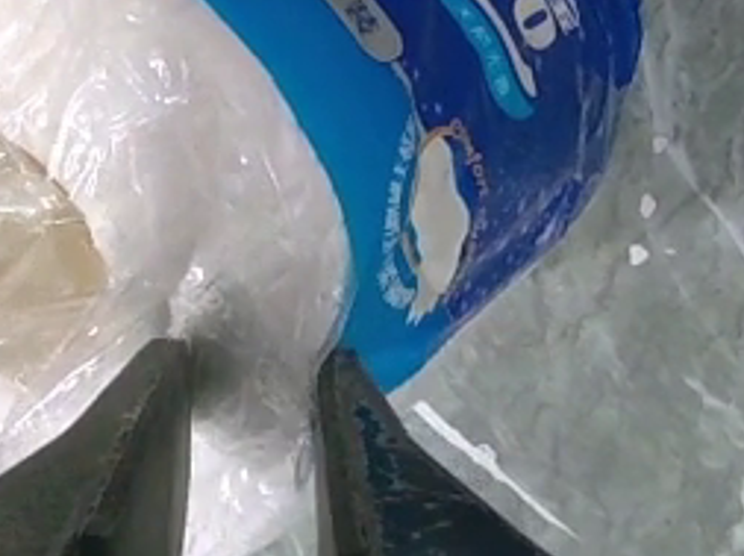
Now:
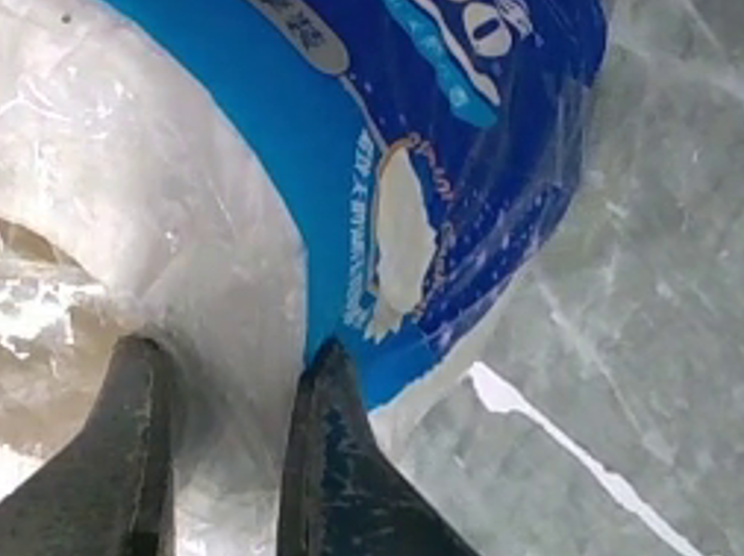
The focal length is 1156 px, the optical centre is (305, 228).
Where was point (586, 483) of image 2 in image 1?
hidden
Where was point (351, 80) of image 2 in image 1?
moved
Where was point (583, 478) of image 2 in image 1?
hidden
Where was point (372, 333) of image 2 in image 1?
moved
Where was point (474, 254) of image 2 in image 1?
moved
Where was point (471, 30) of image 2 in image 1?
moved
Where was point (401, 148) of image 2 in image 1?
moved
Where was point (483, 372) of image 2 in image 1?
hidden
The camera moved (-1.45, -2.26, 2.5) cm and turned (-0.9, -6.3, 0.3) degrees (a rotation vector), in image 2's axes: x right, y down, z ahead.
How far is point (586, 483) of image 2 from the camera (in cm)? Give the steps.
Match in image 1: hidden, so can't triangulate
Depth by eye ≈ 25.5 cm
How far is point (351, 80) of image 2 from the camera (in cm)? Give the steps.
Match in image 1: it moved, so can't triangulate
Depth by eye ≈ 13.1 cm
